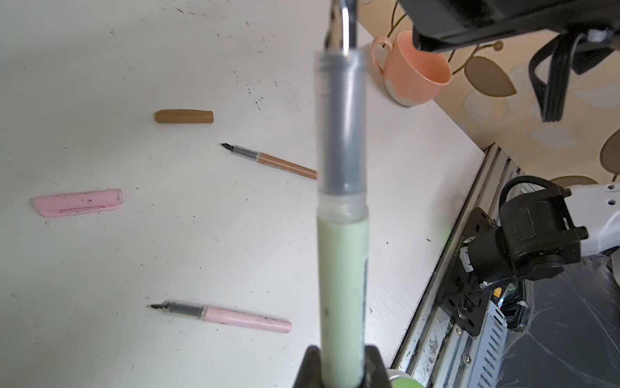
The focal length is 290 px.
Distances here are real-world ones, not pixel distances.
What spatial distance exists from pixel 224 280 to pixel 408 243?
9.45 inches

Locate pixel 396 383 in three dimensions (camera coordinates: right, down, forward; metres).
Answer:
(0.084, 0.170, 0.271)

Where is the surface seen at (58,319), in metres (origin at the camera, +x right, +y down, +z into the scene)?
(-0.186, 0.088, 0.242)

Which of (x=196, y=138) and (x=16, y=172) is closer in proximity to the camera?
(x=16, y=172)

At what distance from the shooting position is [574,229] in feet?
0.907

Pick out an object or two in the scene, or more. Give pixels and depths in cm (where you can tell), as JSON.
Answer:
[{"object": "pink pen", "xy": [223, 315], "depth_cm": 27.3}, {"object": "pink cap", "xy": [77, 203], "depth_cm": 27.4}, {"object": "brown pen", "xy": [271, 159], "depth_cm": 36.3}, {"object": "brown cap", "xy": [184, 116], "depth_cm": 34.6}, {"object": "green pen", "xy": [341, 252]}]

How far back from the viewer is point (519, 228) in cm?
31.4

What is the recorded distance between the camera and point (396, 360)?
1.042 feet

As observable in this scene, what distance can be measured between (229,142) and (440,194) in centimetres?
33.0

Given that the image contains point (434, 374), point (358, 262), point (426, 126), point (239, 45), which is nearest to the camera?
point (358, 262)

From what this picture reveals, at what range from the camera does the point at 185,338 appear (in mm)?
262

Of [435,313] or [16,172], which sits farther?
[435,313]

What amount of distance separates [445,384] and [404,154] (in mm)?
304

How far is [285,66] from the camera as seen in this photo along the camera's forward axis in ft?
1.492

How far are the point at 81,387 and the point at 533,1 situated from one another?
0.324m

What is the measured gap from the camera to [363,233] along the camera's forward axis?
62 millimetres

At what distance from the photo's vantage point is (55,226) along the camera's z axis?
26.9 cm

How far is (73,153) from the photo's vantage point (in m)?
0.298
